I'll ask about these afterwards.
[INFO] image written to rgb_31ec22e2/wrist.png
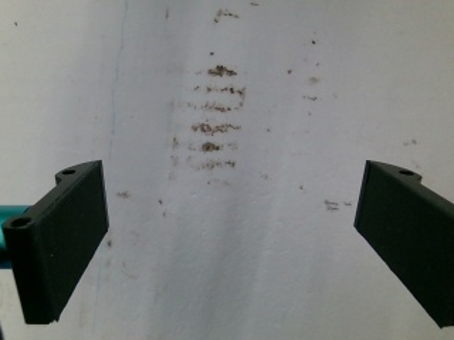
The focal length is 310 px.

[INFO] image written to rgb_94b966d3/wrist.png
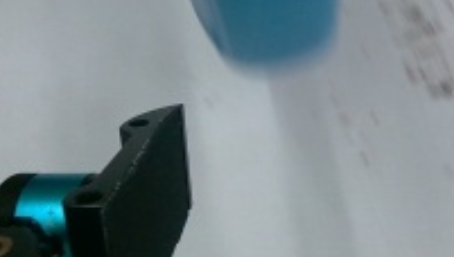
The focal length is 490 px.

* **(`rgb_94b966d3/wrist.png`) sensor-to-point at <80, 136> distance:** 257 millimetres
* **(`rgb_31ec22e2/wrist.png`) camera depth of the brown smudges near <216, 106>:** 184 millimetres
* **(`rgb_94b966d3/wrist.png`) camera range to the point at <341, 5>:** 261 millimetres
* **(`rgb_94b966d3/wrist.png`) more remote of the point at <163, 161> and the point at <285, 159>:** The point at <285, 159>
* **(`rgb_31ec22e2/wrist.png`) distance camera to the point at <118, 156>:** 183 millimetres
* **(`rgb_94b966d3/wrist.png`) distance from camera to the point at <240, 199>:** 236 millimetres
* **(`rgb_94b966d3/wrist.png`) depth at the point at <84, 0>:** 283 millimetres
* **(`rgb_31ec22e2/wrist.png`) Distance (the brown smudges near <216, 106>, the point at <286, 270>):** 107 millimetres
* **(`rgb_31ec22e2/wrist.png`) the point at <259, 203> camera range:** 187 millimetres
